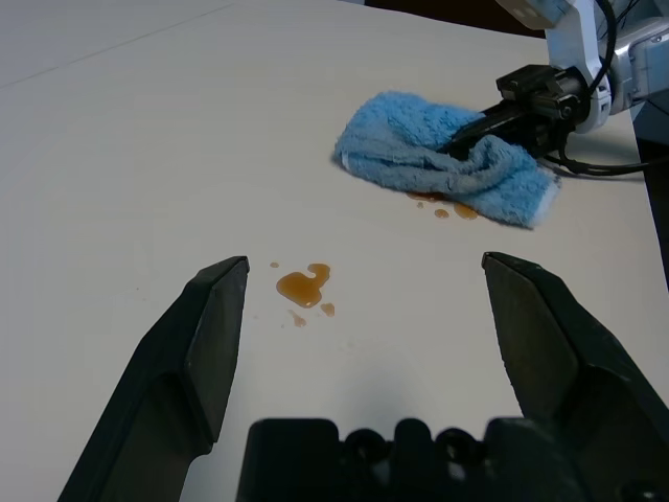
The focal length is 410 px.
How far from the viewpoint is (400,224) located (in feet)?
1.017

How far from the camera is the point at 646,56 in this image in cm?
32.1

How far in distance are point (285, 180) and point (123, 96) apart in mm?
217

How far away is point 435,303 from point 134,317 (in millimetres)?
175

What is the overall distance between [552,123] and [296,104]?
249 mm

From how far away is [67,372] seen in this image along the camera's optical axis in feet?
0.651

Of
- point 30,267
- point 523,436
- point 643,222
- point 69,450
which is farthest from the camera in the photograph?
point 643,222

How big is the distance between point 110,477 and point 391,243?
9.69 inches

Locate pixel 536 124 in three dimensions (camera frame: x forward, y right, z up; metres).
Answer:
(0.344, 0.167, 0.105)

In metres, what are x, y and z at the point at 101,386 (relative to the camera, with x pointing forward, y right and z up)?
(0.195, -0.112, -0.065)

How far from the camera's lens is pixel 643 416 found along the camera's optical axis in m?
0.064

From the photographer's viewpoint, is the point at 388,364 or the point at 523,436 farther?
the point at 388,364

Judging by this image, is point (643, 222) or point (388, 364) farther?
point (643, 222)

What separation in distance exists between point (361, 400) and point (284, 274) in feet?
0.308

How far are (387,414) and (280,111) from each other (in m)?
0.329

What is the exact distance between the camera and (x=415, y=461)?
0.058m

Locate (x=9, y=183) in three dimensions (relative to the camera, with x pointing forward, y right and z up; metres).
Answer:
(0.300, -0.240, 0.049)

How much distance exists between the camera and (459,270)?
0.278m

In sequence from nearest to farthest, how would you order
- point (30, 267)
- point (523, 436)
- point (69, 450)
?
1. point (523, 436)
2. point (69, 450)
3. point (30, 267)

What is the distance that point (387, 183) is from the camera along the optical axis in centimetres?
34.1

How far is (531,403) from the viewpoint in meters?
0.089

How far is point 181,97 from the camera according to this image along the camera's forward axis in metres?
0.428

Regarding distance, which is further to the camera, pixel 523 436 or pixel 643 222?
pixel 643 222
